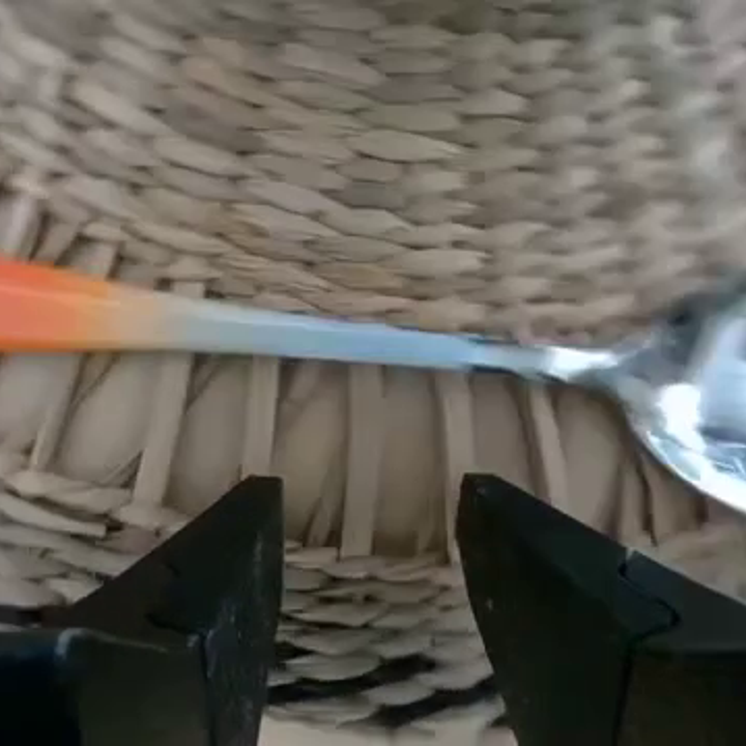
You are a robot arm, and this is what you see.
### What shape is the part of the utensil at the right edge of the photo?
Rounded, like a shallow bowl

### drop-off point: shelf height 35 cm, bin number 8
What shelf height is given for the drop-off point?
35 cm

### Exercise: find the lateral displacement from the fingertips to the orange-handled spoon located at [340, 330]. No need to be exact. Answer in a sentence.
Centering the tool tip on the orange-handled spoon located at [340, 330] calls for a sideways translation of 6 millimeters left.

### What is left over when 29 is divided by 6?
The remainder is 5, because 6 times 4 is 24.

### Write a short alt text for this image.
Black gripper jaws near a spoon on a woven mat.

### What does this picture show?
A metal spoon with a partly orange handle lies on a woven, straw-like surface, with two black gripper jaws in front of it.

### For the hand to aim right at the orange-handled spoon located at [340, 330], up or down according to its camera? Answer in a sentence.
Seen from the hand camera, aiming at the orange-handled spoon located at [340, 330] calls for a shift up.

